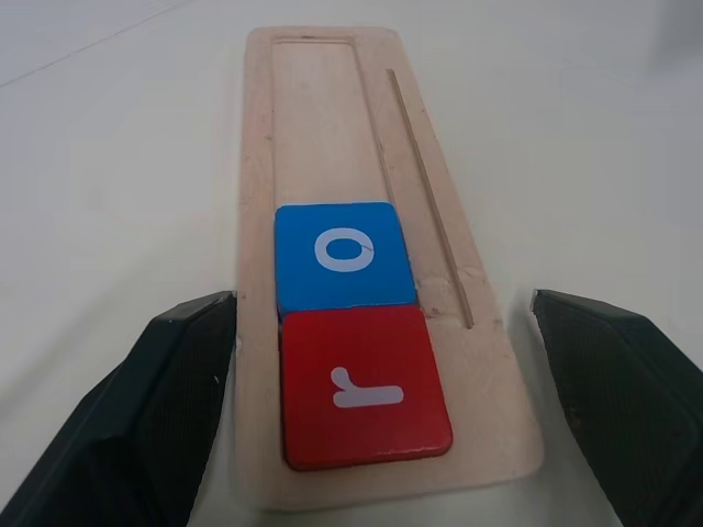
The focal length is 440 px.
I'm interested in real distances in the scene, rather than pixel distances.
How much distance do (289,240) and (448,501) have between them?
64 millimetres

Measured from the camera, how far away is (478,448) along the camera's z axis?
82mm

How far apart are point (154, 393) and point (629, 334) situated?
7.5 centimetres

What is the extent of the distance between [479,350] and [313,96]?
101 millimetres

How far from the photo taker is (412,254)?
0.110 m

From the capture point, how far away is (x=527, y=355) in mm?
105

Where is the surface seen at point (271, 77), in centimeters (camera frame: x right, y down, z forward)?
(-2.8, -6.6, 15.0)

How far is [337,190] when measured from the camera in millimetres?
122

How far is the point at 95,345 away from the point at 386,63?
0.432 ft

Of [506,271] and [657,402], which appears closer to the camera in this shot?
[657,402]

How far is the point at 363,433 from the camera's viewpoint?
3.04 inches

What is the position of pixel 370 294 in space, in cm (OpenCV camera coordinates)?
(0.4, 0.6, 9.3)

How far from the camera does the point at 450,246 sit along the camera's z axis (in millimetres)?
111

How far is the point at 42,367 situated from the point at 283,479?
0.063 meters

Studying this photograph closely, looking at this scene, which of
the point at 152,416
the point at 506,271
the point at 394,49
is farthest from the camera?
the point at 394,49

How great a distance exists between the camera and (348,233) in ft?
0.336

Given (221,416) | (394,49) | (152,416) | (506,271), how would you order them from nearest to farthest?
(152,416), (221,416), (506,271), (394,49)

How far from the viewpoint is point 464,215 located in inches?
4.67

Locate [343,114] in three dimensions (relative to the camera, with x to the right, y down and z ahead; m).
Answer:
(-0.003, -0.049, 0.141)

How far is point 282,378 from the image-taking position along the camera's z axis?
0.086 metres

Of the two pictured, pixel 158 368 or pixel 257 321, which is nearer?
pixel 158 368

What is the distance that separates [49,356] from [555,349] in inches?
4.35
